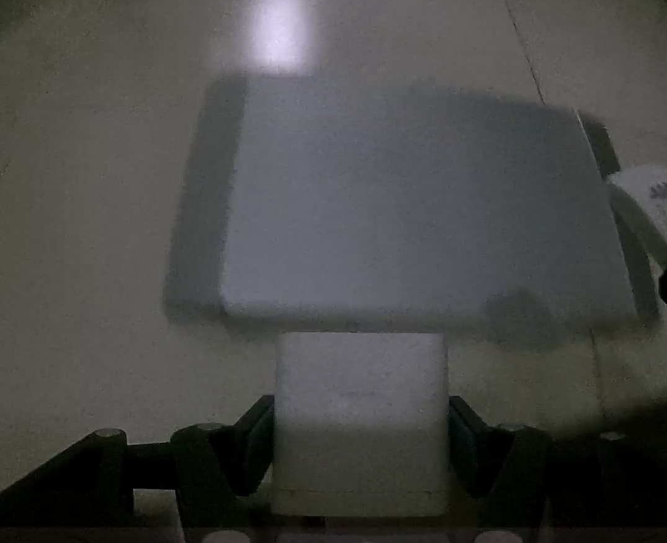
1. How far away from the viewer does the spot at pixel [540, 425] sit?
approx. 30.9 cm
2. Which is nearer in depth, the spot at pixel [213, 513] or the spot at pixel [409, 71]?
the spot at pixel [213, 513]
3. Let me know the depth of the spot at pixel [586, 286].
approx. 34.7 cm
